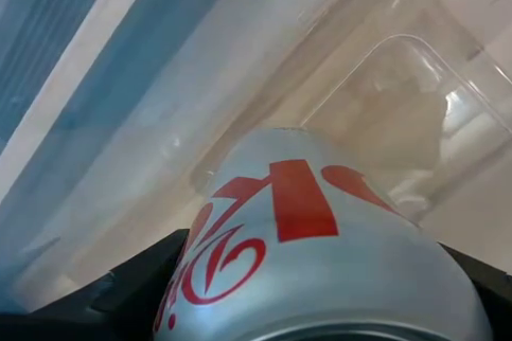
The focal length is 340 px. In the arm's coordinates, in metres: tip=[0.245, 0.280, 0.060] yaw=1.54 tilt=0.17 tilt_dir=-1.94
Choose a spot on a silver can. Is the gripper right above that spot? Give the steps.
Silver can: at (317, 268)
Spot straight below the gripper: (309, 185)
Offset right in the picture: about 0.006 m
Offset up in the picture: about 0.019 m (measured parallel to the ground, though from here the point appears below the landing spot)
Picture right, in the arm's axes = (cos(yaw), sin(yaw)) = (cos(1.54), sin(1.54)) = (0.031, 1.000)
Picture up, in the arm's axes = (-sin(yaw), cos(yaw)) = (-1.000, 0.031)
Move = offset right * picture right + offset up * picture up = 0.006 * (0.031, 1.000) + 0.019 * (-1.000, 0.031) = (-0.019, 0.007) m
New position = tip + move = (0.245, 0.280) + (-0.019, 0.007) = (0.226, 0.287) m
Length of the move = sqrt((-0.019)^2 + 0.007^2) = 0.02025 m
Lined up (within 0.02 m)? 0.02025 >= 0.02, so no
